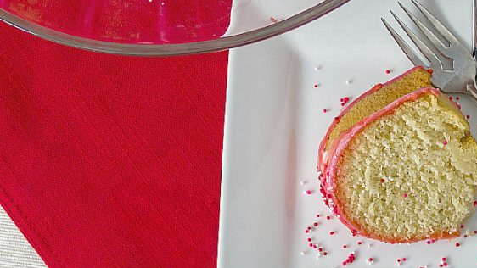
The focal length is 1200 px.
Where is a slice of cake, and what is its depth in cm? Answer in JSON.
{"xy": [401, 164], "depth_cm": 66.5}
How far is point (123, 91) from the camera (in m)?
0.69
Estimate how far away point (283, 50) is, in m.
0.67
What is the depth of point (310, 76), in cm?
67.6
